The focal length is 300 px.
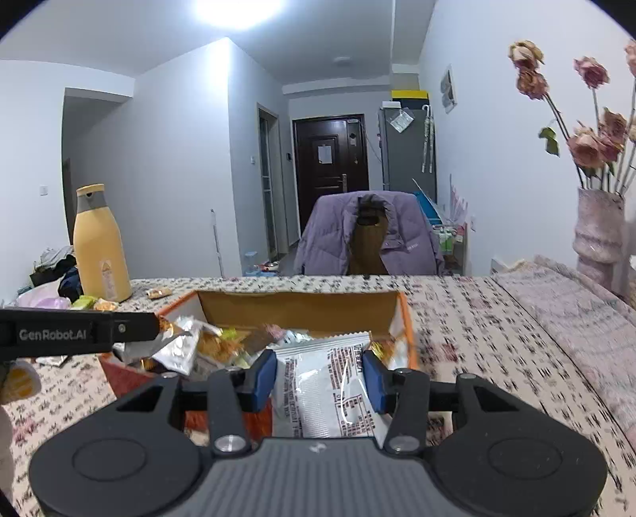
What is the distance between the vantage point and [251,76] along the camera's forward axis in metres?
2.824

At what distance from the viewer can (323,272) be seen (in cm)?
124.4

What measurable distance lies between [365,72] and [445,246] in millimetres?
3319

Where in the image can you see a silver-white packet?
(330, 382)

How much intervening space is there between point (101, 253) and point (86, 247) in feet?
0.148

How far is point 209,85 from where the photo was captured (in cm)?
232.9

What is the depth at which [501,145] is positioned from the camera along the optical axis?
1.096 metres

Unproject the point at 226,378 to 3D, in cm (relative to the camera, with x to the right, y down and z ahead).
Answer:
(-2.9, 2.9, 8.7)

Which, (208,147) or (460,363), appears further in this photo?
(208,147)

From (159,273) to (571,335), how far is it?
3.577 meters

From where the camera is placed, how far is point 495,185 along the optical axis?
4.141ft

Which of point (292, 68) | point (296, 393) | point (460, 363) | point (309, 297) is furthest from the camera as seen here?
point (292, 68)

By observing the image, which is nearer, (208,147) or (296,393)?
(296,393)

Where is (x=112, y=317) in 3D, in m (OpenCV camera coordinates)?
(-0.097, 0.014, 0.113)

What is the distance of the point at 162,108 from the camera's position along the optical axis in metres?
2.457

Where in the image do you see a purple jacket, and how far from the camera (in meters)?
[327, 237], 1.221 meters

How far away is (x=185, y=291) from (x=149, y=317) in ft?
1.919

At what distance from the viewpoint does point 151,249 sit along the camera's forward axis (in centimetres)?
301.6

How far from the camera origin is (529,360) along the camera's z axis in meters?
0.314
